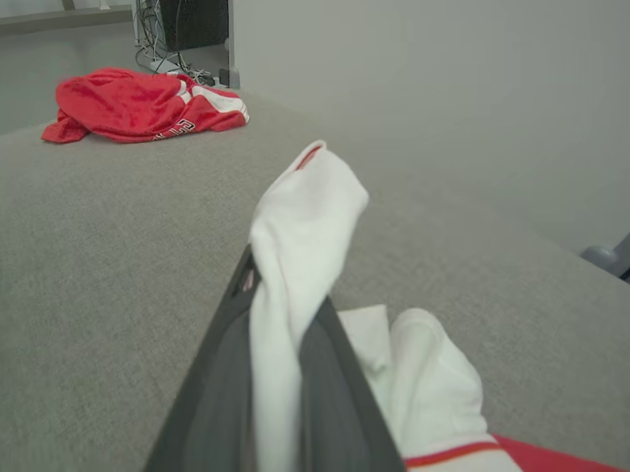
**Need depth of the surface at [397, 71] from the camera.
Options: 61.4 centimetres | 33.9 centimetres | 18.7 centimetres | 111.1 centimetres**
61.4 centimetres

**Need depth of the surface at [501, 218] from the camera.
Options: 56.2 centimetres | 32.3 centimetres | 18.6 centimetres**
32.3 centimetres

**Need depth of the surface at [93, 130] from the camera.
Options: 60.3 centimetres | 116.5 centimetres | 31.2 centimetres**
31.2 centimetres

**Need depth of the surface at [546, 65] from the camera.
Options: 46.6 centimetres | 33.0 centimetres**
46.6 centimetres

